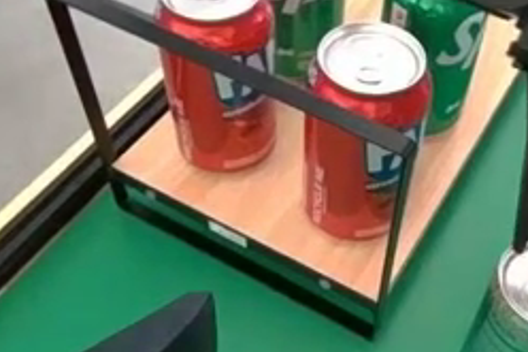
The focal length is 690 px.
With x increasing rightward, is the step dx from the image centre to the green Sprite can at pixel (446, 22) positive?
yes
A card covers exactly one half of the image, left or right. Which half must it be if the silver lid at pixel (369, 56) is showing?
left
